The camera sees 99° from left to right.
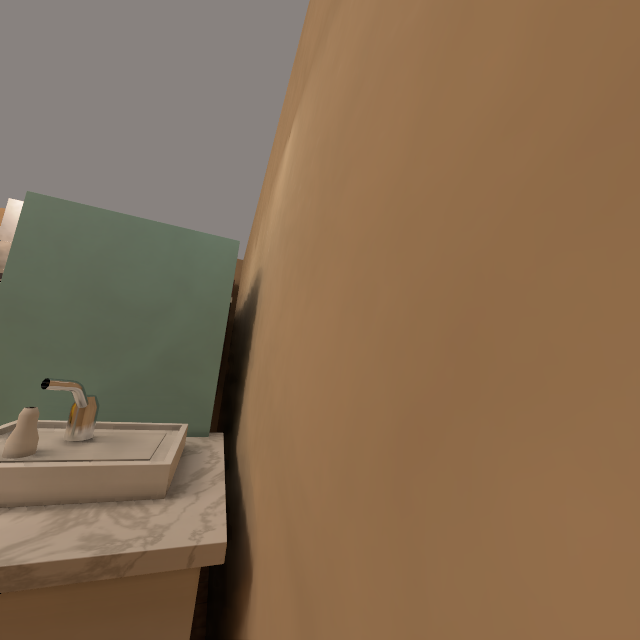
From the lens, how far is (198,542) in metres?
0.526

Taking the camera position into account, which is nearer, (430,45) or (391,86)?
(430,45)

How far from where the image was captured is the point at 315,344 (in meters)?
0.401

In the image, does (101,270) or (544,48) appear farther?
(101,270)

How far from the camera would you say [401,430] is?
0.195 m

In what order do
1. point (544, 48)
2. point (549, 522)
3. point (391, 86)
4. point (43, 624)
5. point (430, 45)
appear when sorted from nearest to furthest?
point (549, 522), point (544, 48), point (430, 45), point (391, 86), point (43, 624)

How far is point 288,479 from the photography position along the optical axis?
425mm

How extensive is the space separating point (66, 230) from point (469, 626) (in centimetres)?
148.6

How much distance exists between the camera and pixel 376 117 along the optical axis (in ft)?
1.043

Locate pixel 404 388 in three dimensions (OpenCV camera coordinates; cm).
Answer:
(6.1, 5.0, 19.8)

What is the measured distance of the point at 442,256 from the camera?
0.182 m

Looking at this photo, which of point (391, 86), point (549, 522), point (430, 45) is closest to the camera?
point (549, 522)

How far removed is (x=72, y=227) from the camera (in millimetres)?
1064

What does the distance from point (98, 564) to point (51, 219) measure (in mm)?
1182

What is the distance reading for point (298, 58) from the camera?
120.8cm

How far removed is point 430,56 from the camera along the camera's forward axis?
232 mm

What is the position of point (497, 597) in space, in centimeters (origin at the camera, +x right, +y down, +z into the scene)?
(7.7, 12.1, 11.9)

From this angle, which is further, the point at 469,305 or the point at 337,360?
the point at 337,360

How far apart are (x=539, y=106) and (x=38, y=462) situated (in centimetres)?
102.9

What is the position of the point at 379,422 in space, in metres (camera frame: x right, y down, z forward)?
(0.048, 0.083, 0.221)

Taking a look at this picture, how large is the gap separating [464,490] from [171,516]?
0.694 metres

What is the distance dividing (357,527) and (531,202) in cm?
25.9

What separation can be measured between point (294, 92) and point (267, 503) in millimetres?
1457
